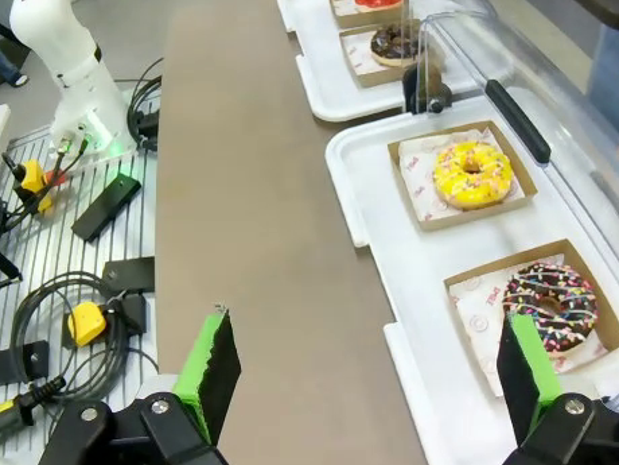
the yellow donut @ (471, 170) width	0.091 meters
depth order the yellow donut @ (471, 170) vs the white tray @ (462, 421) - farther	The yellow donut
